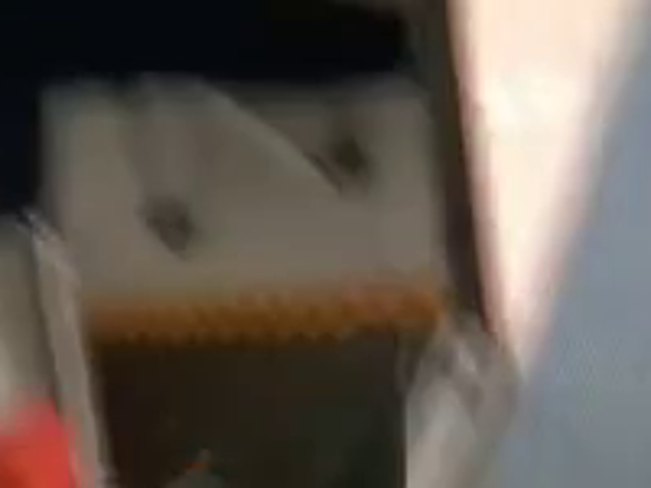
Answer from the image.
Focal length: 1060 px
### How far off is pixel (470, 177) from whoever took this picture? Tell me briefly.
In camera coordinates, pixel (470, 177) has a depth of 369 millimetres.

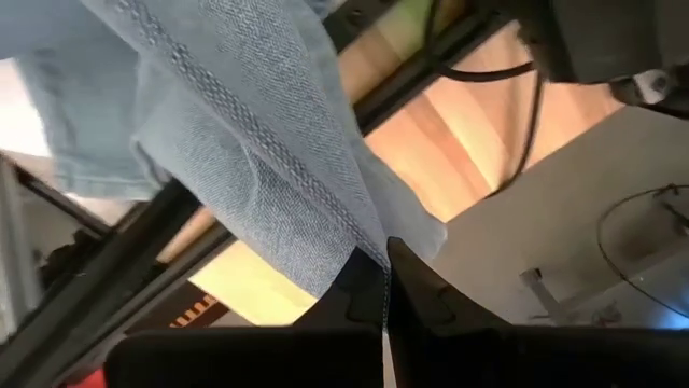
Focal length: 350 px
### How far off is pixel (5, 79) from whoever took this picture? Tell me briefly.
In camera coordinates, pixel (5, 79) has a depth of 235 millimetres.

